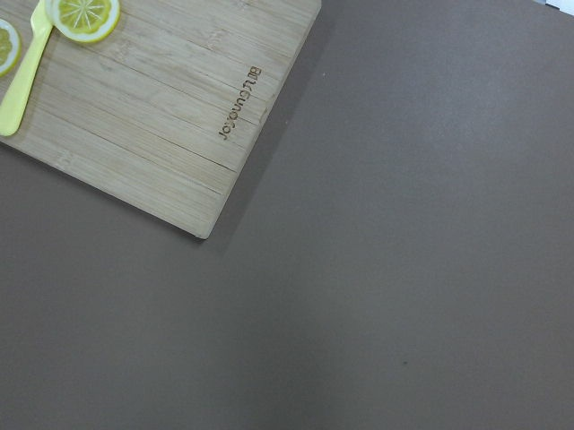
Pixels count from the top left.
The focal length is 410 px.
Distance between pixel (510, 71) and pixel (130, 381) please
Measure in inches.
17

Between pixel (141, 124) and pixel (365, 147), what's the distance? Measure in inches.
8

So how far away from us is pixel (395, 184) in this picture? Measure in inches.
14

